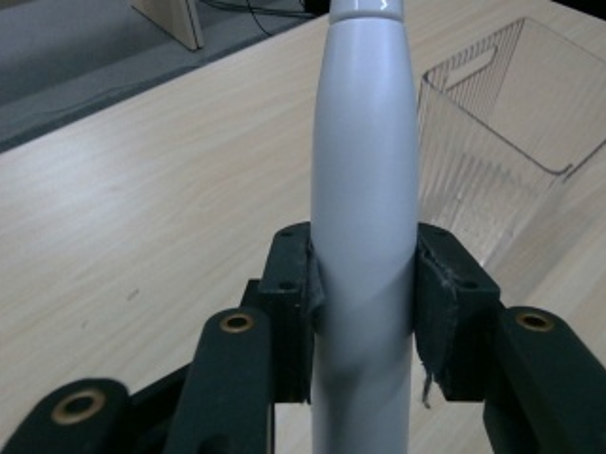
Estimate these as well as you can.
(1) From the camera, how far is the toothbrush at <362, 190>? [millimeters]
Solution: 85 millimetres
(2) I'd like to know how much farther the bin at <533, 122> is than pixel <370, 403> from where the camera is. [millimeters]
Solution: 199 millimetres
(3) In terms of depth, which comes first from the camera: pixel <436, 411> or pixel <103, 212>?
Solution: pixel <436, 411>
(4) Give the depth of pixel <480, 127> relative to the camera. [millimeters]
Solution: 207 millimetres
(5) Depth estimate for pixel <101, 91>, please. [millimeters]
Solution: 1528 millimetres
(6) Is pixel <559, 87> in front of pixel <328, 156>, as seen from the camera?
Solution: nope
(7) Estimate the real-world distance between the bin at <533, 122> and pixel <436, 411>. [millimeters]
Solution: 214 millimetres
